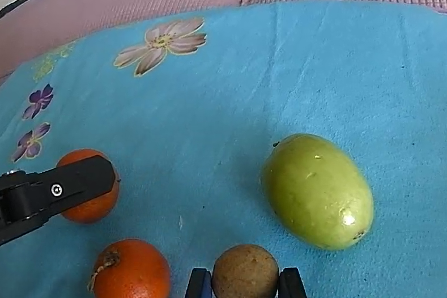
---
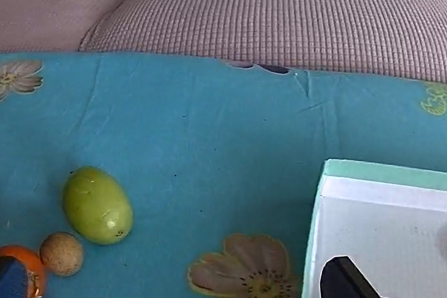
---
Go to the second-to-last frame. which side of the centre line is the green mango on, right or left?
right
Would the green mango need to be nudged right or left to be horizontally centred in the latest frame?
right
